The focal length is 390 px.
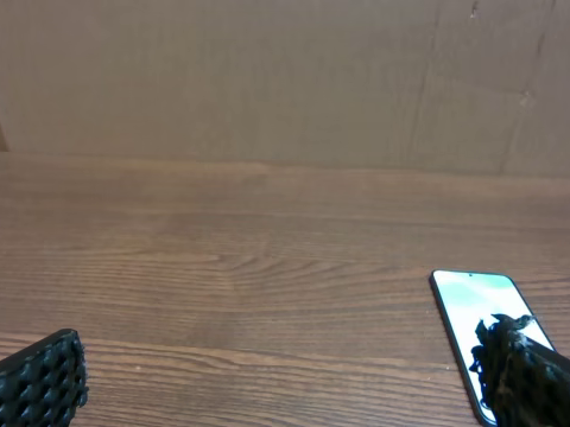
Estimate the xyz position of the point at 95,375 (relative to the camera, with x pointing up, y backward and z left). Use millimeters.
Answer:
(-119, -277, 139)

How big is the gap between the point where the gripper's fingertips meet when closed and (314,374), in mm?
209

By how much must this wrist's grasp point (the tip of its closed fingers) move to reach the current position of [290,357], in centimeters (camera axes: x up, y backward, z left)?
(-7.7, -20.2, -0.8)

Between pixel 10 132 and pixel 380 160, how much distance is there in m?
0.606

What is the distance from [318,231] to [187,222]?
158 millimetres

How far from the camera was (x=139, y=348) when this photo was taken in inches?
11.79

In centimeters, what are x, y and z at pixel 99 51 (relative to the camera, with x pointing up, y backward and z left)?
(23.6, -55.1, 27.1)

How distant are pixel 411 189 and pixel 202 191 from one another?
11.61 inches

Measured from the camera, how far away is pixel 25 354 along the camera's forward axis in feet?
0.230

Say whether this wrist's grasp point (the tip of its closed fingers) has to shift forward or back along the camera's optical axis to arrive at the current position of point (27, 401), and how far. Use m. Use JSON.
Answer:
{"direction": "back", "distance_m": 0.030}

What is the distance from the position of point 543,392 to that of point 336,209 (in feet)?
1.399

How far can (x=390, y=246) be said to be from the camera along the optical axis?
17.02 inches

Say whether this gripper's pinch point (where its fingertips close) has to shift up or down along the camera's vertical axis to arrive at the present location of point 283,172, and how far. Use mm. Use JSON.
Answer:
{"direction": "up", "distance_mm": 97}

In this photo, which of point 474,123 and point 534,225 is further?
point 474,123

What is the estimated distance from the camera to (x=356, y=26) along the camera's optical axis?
0.524 metres

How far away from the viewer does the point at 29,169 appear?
58.4 centimetres

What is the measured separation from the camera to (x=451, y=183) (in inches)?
22.59

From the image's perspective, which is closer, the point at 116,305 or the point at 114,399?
the point at 114,399

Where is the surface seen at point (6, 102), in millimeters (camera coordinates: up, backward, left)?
(176, -594, 442)

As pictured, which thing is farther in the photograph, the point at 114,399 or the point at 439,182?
the point at 439,182

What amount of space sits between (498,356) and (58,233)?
1.524 ft

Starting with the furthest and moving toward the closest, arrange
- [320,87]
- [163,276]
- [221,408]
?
[320,87], [163,276], [221,408]

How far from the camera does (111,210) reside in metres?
0.480

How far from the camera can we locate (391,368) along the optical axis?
29.1 cm

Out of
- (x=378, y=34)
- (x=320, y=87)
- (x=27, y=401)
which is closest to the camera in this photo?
(x=27, y=401)

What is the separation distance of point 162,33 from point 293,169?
0.890ft

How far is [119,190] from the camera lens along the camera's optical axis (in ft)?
1.736
